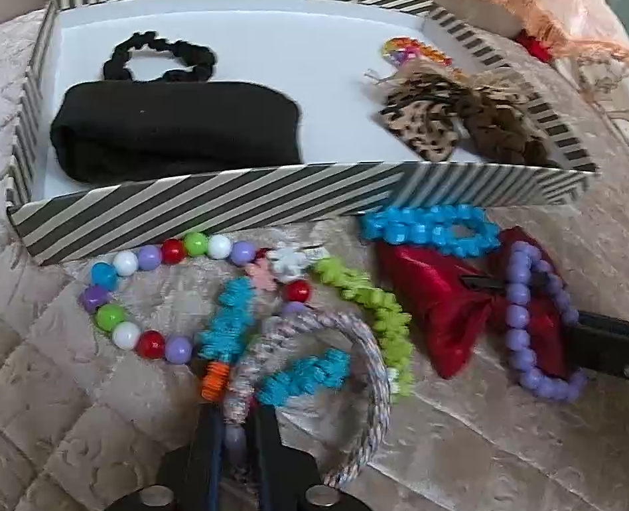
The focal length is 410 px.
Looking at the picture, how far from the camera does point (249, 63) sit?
0.236 meters

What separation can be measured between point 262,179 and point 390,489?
0.370 feet

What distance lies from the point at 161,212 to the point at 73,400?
71 mm

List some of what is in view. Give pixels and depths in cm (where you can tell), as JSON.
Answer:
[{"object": "folded black cloth", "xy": [172, 132], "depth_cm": 15.0}, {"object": "pastel braided bracelet", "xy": [365, 352]}, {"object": "striped box", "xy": [212, 206], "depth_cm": 14.2}, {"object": "black scrunchie", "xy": [160, 56], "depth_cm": 22.3}, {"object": "red satin bow", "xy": [446, 312], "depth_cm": 14.8}, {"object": "purple bead bracelet", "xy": [514, 324]}]

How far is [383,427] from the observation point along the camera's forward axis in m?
0.122

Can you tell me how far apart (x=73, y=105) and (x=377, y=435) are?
168 mm

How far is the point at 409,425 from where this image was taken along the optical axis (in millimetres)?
133

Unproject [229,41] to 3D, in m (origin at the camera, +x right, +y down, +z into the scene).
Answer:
(-0.050, -0.149, 0.250)

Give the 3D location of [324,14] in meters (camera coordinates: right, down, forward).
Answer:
(0.018, -0.211, 0.314)

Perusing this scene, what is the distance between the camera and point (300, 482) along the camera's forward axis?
0.081 m

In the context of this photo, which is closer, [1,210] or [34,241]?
[34,241]

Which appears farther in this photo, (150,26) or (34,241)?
(150,26)

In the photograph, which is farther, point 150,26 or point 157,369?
point 150,26

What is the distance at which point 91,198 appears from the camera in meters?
0.114

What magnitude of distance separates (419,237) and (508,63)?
0.762 ft

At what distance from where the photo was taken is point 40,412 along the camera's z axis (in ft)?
0.334

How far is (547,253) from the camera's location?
8.50 inches

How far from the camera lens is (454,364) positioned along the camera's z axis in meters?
0.146
